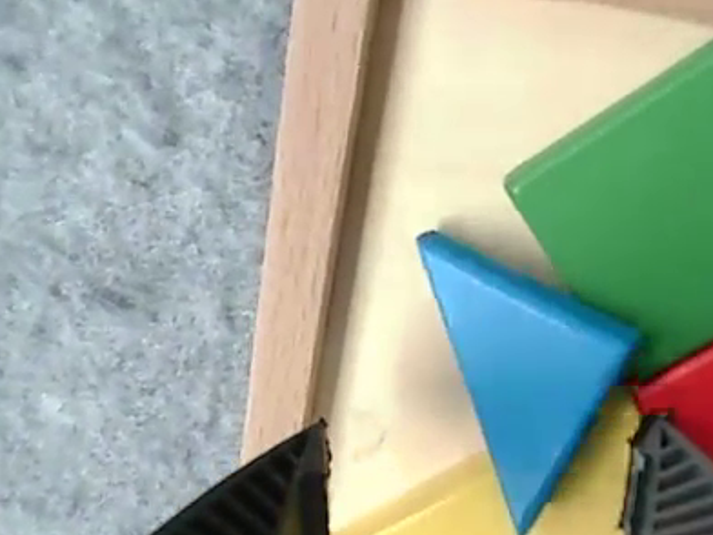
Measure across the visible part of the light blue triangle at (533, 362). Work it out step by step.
Real size ≈ 2.5 cm
Endpoints: (466, 386), (634, 327)
Apparent size = √((634 − 466)² + (386 − 327)²) = 178 px
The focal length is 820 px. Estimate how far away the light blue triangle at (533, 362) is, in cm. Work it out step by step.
Depth = focal length × real size ÷ apparent size = 820 × 2.5 ÷ 178 = 11.5 cm
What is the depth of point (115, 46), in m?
0.12
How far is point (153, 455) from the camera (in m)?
0.15
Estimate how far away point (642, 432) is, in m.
0.12
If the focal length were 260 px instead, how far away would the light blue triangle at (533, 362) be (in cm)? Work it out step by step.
Depth = focal length × real size ÷ apparent size = 260 × 2.5 ÷ 178 = 3.7 cm
